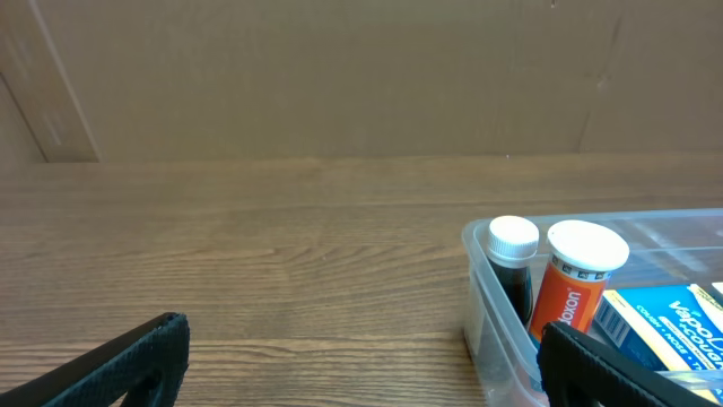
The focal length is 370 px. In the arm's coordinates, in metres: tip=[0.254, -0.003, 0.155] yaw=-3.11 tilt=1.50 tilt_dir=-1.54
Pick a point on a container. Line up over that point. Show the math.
Container: pixel (673, 237)
Going straight down, the gripper lands: below the image
Gap right in the image ≈ 0.232 m
Gap up in the image ≈ 0.158 m
Image right, in the arm's axes = (cos(yaw), sin(yaw)) = (cos(-3.11), sin(-3.11)) = (-1.000, -0.032)
Image up, in the arm's axes = (-sin(yaw), cos(yaw)) = (0.032, -1.000)
Move = gap right × image right + gap up × image up = 0.232 × (-1.000, -0.032) + 0.158 × (0.032, -1.000) = (-0.227, -0.165) m
New position = tip + move = (0.254, -0.003) + (-0.227, -0.165) = (0.027, -0.168) m
Length of the move = √((-0.227)² + (-0.165)²) = 0.281 m
Already lined up (within 0.02 m)? 0.281 ≥ 0.02, so no
